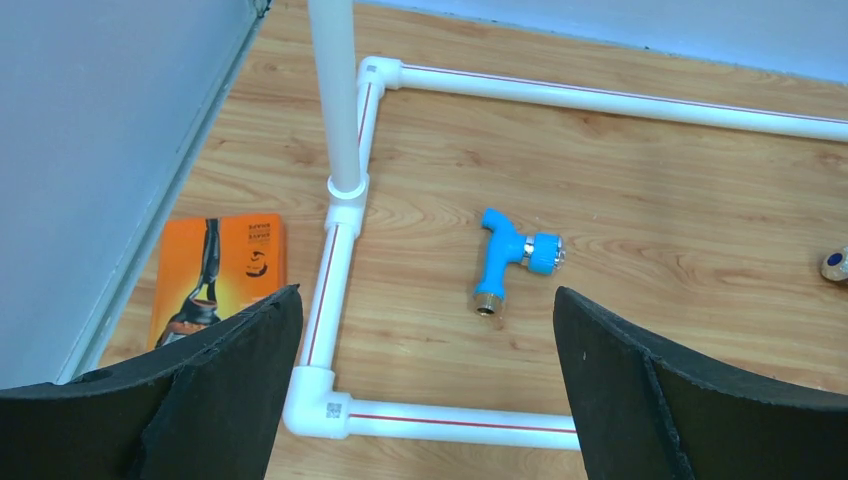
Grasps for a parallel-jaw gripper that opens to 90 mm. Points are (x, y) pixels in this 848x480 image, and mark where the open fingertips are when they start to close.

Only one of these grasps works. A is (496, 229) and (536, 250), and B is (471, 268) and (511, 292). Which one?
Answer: B

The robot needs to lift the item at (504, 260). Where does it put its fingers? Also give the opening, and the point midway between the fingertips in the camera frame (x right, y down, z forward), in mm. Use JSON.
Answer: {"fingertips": [[474, 258], [566, 275]], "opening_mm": 90, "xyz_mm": [84, 22, 410]}

